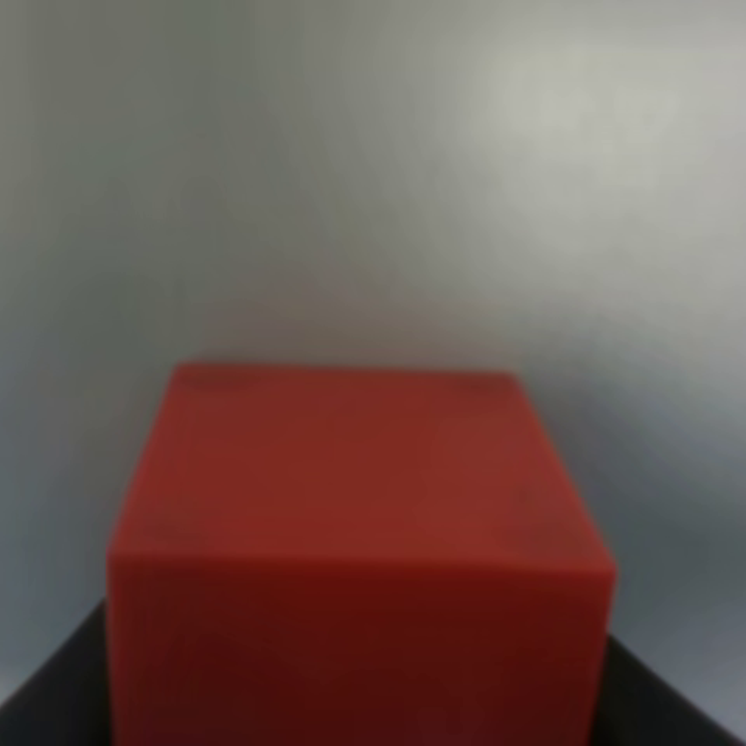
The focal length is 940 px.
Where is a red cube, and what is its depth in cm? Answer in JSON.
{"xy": [361, 530], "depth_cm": 8.5}
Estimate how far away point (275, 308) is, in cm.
10.9
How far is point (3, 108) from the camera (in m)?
0.10
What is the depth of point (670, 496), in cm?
11.6
